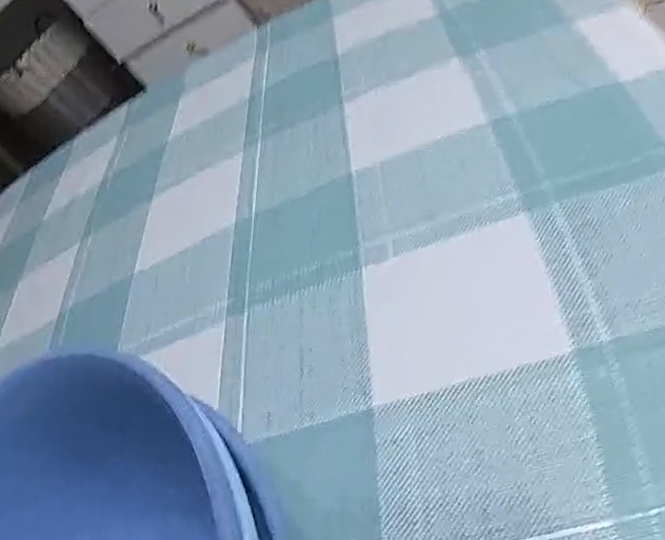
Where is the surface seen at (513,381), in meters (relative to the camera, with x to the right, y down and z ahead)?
(0.063, 0.036, 0.207)

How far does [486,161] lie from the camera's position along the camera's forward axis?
286 mm

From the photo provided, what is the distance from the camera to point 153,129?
51.1 cm

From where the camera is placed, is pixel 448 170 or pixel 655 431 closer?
pixel 655 431

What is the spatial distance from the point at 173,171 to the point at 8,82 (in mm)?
1380

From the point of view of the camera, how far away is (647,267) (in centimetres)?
21.0

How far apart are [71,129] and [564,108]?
163.1cm

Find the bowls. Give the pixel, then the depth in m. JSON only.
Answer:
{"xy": [88, 533], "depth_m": 0.183}

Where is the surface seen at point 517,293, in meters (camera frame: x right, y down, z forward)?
(0.069, 0.007, 0.229)

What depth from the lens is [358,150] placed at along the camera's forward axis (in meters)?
0.34

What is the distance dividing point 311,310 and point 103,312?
0.16 m

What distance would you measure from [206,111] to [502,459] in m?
0.38

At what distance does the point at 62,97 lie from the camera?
158.0 cm

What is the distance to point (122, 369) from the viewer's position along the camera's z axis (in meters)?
0.14

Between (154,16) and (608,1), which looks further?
(154,16)

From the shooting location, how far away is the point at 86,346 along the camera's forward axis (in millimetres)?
352

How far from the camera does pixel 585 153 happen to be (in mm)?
260
